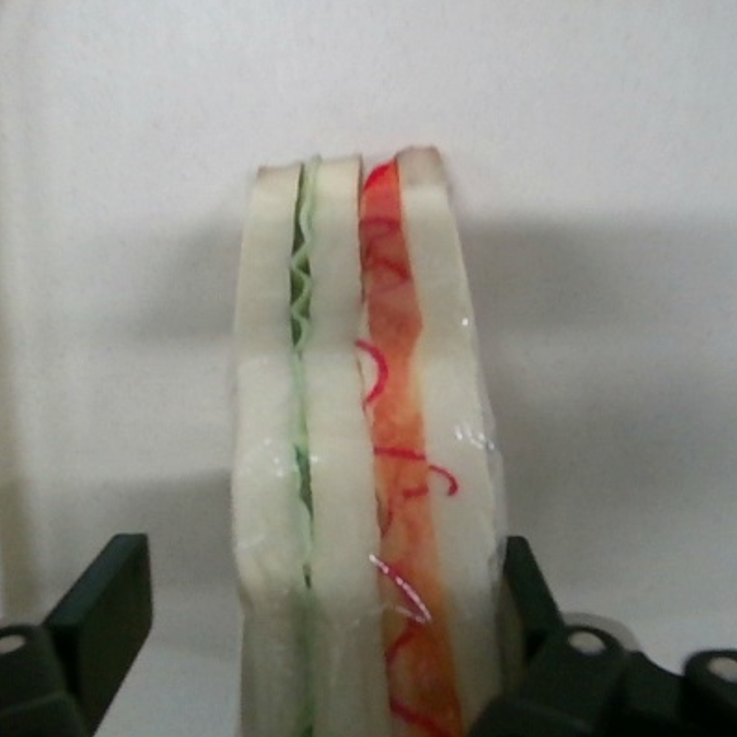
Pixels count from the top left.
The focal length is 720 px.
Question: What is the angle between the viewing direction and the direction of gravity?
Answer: Approximately 18°

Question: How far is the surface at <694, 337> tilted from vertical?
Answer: Approximately 89°

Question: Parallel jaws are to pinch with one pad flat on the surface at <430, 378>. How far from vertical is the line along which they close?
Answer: Approximately 38°

